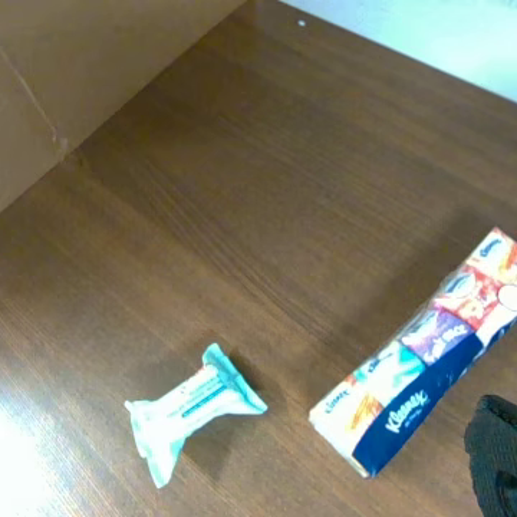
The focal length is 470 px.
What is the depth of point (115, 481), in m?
0.456
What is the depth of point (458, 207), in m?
0.547
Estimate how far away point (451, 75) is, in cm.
64.0
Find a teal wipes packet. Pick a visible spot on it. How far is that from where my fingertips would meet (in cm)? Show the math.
Where the fingertips would meet: pixel (237, 424), depth ≈ 9.5 cm
Teal wipes packet: pixel (214, 394), depth ≈ 43.7 cm
Forward = object depth - fingertip depth = 43.7 - 9.5 = 34.2 cm
Right of the fingertips ≈ -2.5 cm
Down from the fingertips ≈ 9.2 cm
Total distance = √(forward² + right² + down²) = √(34.2² + (-2.5)² + 9.2²) = 35.5 cm
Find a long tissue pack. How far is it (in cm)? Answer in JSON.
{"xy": [366, 415], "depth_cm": 40.2}
